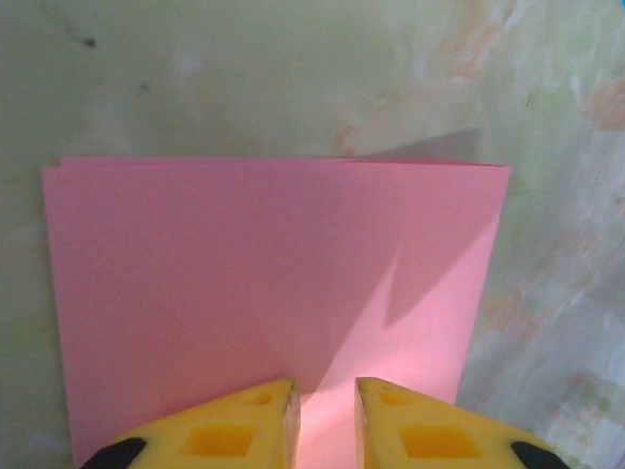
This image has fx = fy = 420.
depth check: the spot at pixel [304, 136] beyond the spot at pixel [508, 58]?
Answer:
No.
depth check: the spot at pixel [196, 231] beyond the spot at pixel [562, 4]?
Answer:
No.
Judging from the image, how far is the spot at pixel [304, 136] from the spot at pixel [18, 467]? [inches] Round it.
Answer:
It comes to 3 inches.
Where along the depth axis is the spot at pixel [431, 410], counting from the camera? [inches] Round it.
Answer:
The camera is 3 inches from the spot at pixel [431, 410].
